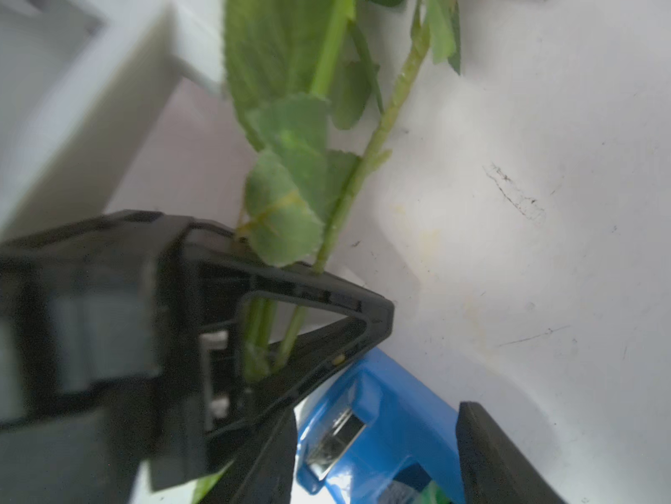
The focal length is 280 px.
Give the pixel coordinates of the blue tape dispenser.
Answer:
(389, 431)

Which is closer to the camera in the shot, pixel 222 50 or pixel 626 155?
pixel 222 50

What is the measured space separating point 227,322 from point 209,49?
0.215 ft

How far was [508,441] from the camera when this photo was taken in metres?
0.069

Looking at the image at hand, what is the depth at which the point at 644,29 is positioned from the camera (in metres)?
0.145

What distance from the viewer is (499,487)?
2.43 inches

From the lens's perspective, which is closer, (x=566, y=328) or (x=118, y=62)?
(x=118, y=62)

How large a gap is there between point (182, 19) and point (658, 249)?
221 mm

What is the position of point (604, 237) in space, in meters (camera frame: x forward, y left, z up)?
(0.141, -0.139, 0.007)

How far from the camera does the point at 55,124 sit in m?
0.059

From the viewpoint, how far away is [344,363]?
0.116 m

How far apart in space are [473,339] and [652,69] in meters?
0.164

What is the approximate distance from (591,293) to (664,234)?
0.160 feet

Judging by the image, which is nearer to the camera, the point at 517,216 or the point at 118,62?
the point at 118,62

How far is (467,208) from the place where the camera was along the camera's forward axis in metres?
0.142

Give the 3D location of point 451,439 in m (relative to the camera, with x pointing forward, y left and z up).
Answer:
(0.123, -0.052, -0.078)

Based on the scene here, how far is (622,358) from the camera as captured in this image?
139 millimetres

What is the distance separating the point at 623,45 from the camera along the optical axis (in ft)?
0.474
